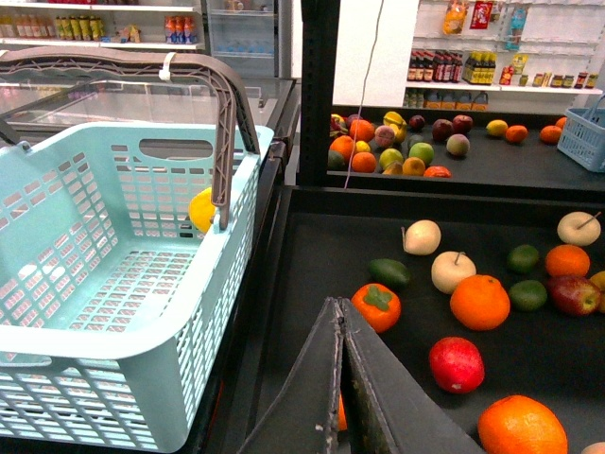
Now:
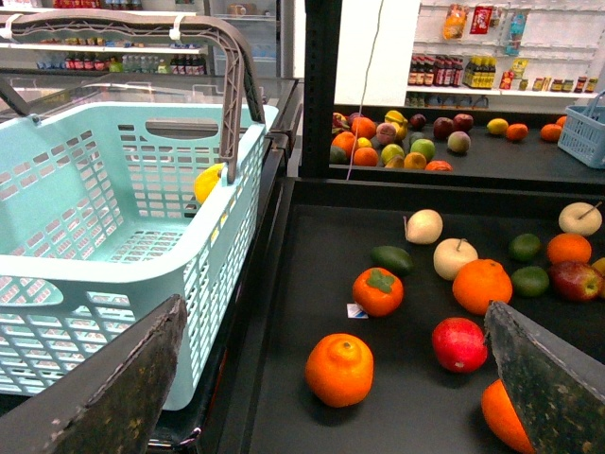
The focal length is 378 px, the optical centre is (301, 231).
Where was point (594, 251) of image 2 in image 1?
[592, 263]
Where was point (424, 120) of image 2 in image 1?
[423, 121]
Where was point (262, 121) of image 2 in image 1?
[256, 152]
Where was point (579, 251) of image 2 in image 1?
[577, 263]
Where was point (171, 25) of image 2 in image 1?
[161, 64]
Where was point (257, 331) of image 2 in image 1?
[253, 354]
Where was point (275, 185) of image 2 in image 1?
[273, 193]
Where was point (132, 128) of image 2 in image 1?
[126, 148]
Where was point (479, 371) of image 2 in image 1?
[477, 390]
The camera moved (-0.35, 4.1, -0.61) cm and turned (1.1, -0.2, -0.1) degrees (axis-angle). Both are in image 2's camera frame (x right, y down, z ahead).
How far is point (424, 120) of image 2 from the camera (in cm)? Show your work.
Same point in image 1: (423, 121)
Lens distortion: small
With the camera's turn undone = (423, 121) rotated by (-1.1, 0.2, 0.1) degrees = (424, 129)
Parallax in y = 129 - 120 = 9 px, too small to triangulate
Depth ≈ 165.3 cm
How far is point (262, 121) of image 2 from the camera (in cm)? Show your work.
Same point in image 1: (256, 152)
Lens distortion: small
With the camera's turn undone = (256, 152) rotated by (-1.1, 0.2, 0.1) degrees = (258, 159)
Parallax in y = 159 - 121 = 38 px
Pixels from centre = 159 - 231 = -72 px
Depth = (focal length × move down - pixels from centre × move ahead) / parallax = (378 × 4.1 - (-72) × (-0.61)) / 38 = (1549.8 - 43.92) / 38 = 1505.88 / 38 = 39.6 cm
